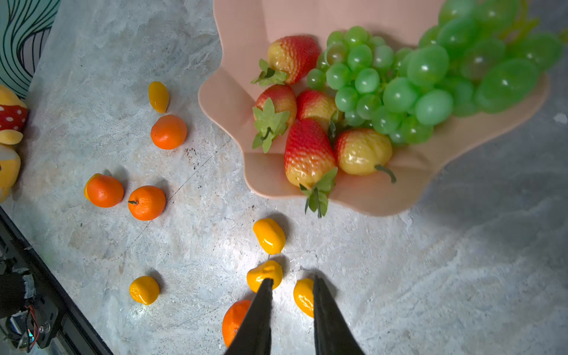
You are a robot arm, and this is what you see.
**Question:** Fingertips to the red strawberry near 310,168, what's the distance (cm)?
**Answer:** 8 centimetres.

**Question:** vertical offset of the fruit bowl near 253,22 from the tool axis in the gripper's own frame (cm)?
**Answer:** 13 centimetres up.

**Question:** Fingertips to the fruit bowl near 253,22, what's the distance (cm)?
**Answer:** 23 centimetres.

